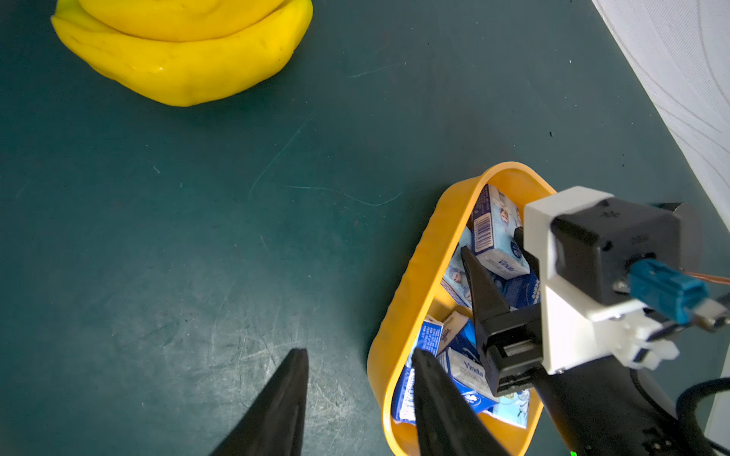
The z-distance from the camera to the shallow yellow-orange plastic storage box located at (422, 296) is eight inches.
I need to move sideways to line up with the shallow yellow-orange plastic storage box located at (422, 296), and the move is two inches right.
